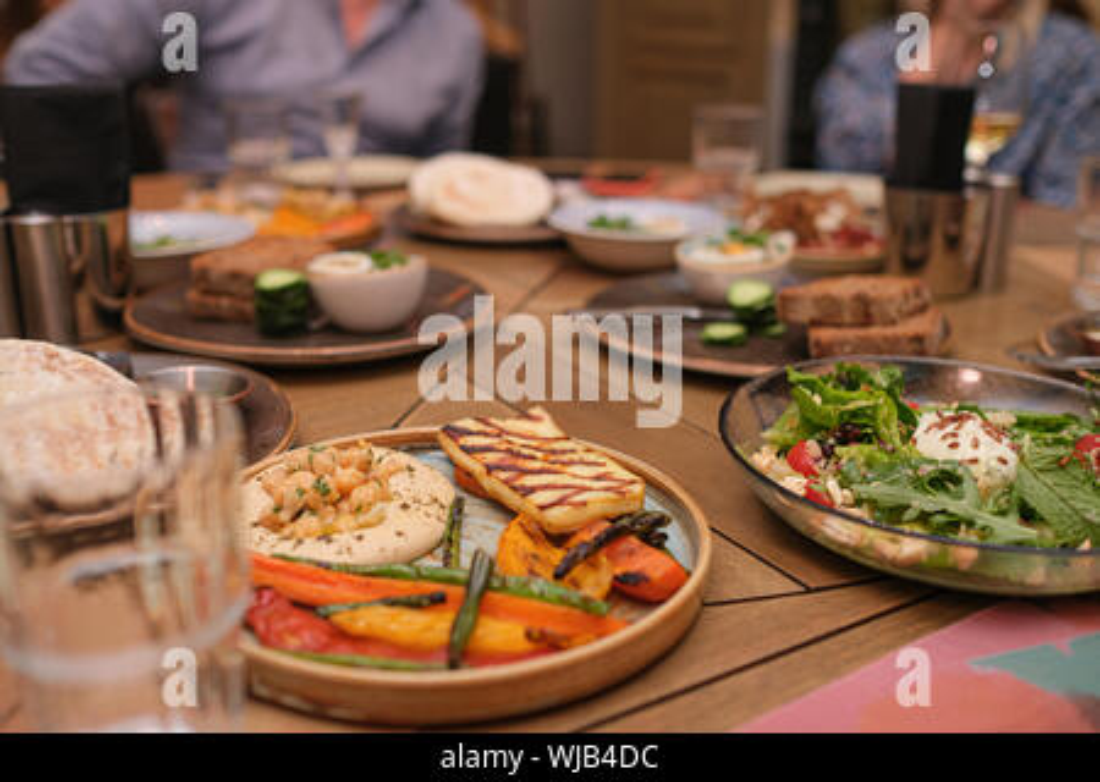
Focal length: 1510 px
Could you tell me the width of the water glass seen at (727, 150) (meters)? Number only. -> 0.08
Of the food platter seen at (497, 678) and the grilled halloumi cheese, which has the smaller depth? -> food platter
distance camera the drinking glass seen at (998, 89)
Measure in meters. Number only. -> 1.49
